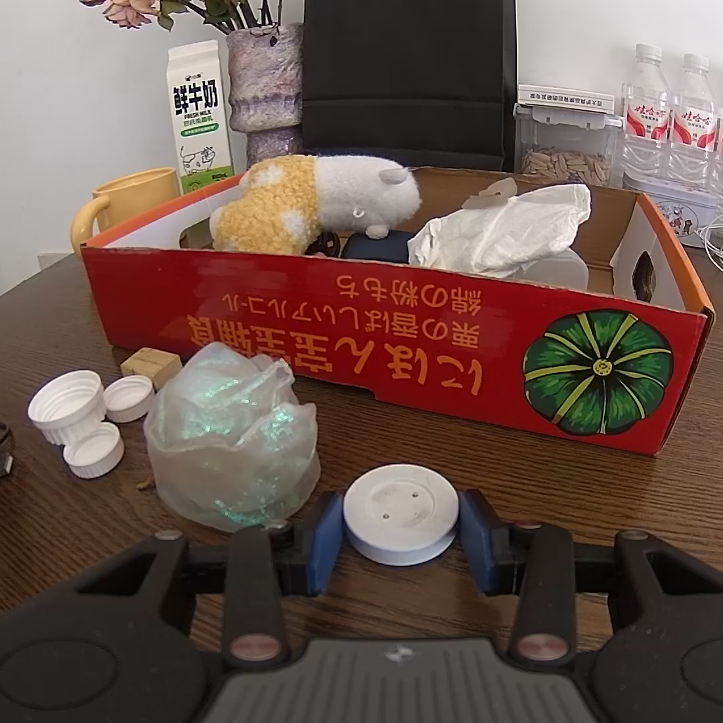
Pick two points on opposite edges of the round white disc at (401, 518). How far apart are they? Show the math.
Actual size ≈ 3.1 cm
Opposite edges: (401, 463), (401, 566)
Size in the image = 566 - 463 = 103 px
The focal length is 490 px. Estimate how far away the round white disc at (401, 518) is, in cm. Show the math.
Depth = focal length · actual size / size in the image = 490 · 3.1 / 103 = 14.7 cm
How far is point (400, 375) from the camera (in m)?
0.21
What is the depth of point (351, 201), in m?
0.29
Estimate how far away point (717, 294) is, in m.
0.34
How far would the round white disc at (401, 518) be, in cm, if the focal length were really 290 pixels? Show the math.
Depth = focal length · actual size / size in the image = 290 · 3.1 / 103 = 8.7 cm
